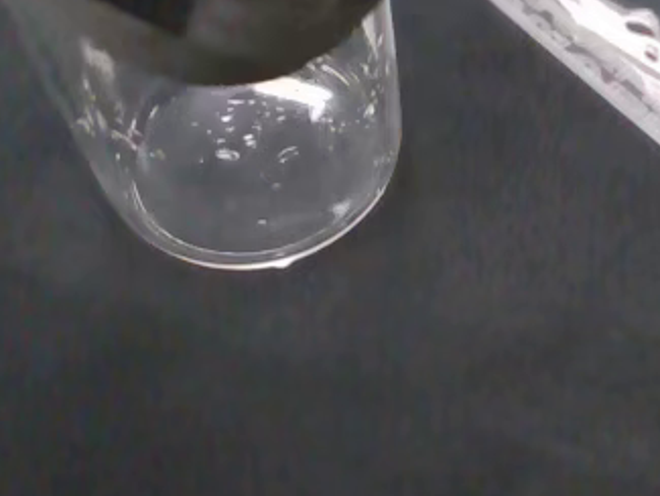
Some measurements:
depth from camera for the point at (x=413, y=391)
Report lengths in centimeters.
23.7
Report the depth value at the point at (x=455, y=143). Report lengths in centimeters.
26.4
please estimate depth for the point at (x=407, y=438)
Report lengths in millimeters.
232
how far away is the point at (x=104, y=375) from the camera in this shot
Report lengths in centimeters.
24.5
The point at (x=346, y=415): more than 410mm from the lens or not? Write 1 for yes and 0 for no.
0
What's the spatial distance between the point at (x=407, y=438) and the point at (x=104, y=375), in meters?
0.060
